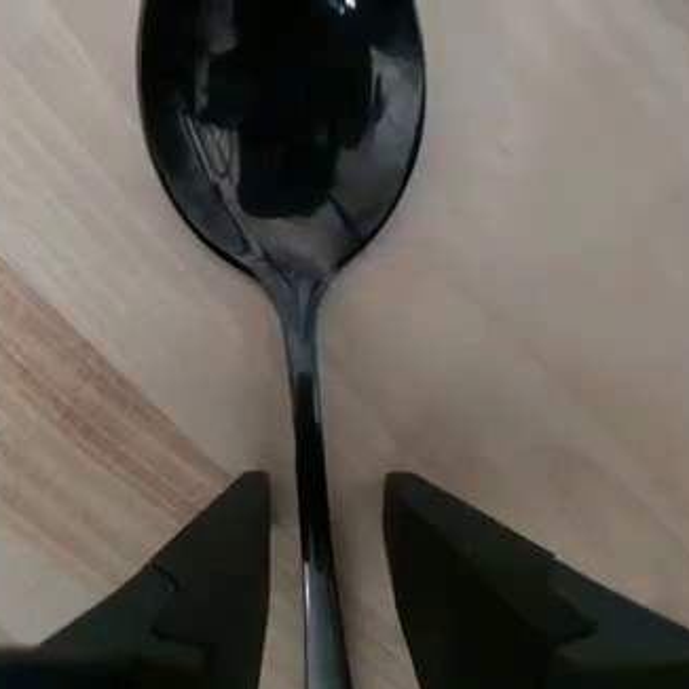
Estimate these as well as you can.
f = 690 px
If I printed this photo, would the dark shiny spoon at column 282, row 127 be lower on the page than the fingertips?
No.

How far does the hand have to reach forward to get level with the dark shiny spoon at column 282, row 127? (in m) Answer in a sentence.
Looking down the gripper's axis, the fingertips are behind the dark shiny spoon at column 282, row 127 by 0.007 m.

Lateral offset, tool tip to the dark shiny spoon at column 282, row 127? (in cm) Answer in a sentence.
The off-center distance of the dark shiny spoon at column 282, row 127 from the gripper centerline is 1.0 cm left.

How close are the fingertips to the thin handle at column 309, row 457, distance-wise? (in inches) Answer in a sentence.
The thin handle at column 309, row 457 sits 0.4 in from the gripper's fingertips.

